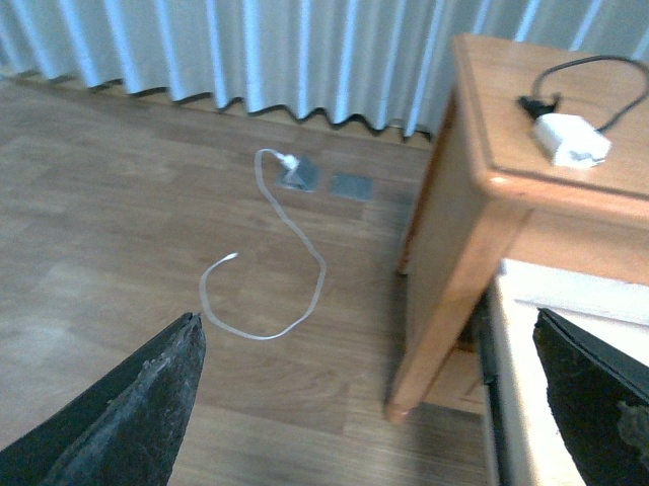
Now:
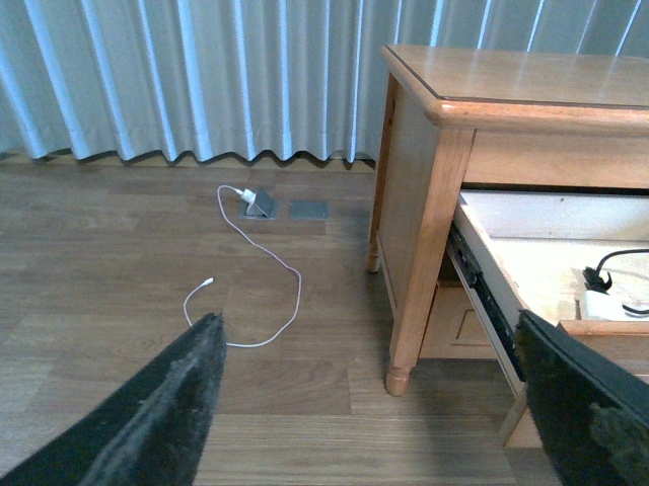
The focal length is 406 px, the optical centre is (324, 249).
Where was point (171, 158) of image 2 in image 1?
[220, 105]
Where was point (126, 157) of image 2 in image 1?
[176, 97]
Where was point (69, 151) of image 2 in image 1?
[122, 82]
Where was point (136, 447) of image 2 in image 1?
on the gripper
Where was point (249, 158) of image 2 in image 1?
[300, 116]
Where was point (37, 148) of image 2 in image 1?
[91, 76]
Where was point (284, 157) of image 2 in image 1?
[336, 120]
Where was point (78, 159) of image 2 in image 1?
[130, 93]
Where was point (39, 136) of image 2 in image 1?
[94, 63]
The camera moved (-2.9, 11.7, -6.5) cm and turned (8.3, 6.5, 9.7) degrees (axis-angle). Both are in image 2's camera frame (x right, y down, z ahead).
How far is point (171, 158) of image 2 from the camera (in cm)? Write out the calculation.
Same point in image 1: (220, 105)
Lens distortion: small
With the camera's turn undone = (220, 105) rotated by (-8.3, -6.5, -9.7) degrees = (156, 187)
Parallax in y = 187 - 158 = 29 px
Pixels from centre = 187 - 249 = -62 px
Depth = (focal length · move down - pixels from centre · move ahead) / parallax = (406 · 11.7 - (-62) · (-6.5)) / 29 = (4750.2 - 403) / 29 = 4347.2 / 29 = 149.9 cm
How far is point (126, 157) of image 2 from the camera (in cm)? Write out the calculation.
Same point in image 1: (176, 97)
Lens distortion: small
With the camera's turn undone = (176, 97) rotated by (-8.3, -6.5, -9.7) degrees = (109, 186)
Parallax in y = 186 - 157 = 29 px
Pixels from centre = 186 - 249 = -63 px
Depth = (focal length · move down - pixels from centre · move ahead) / parallax = (406 · 11.7 - (-63) · (-6.5)) / 29 = (4750.2 - 409.5) / 29 = 4340.7 / 29 = 149.7 cm
